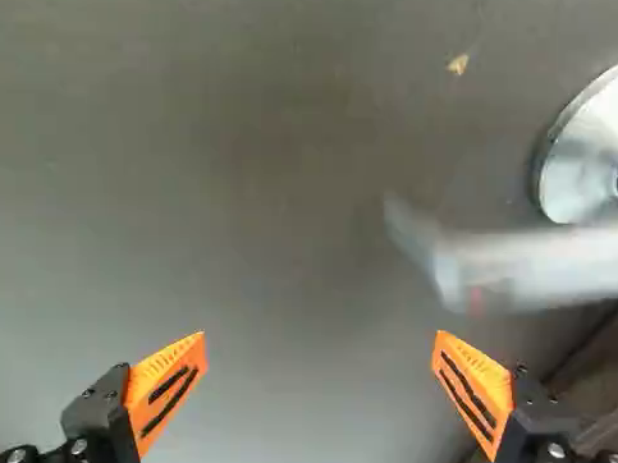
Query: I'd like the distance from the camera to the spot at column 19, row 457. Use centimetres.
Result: 9.2
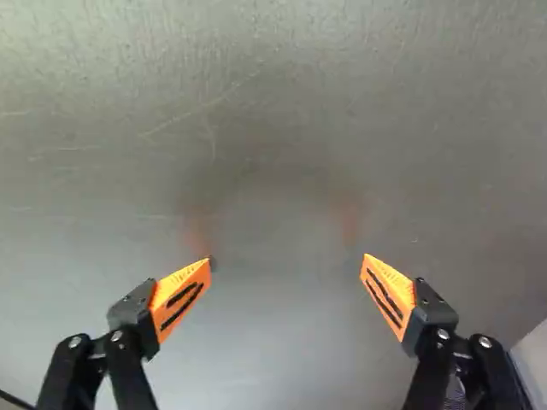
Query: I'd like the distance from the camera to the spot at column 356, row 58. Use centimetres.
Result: 11.6
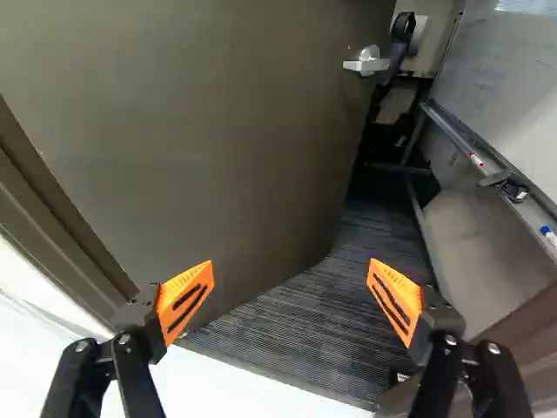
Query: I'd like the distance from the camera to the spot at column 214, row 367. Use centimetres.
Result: 88.6
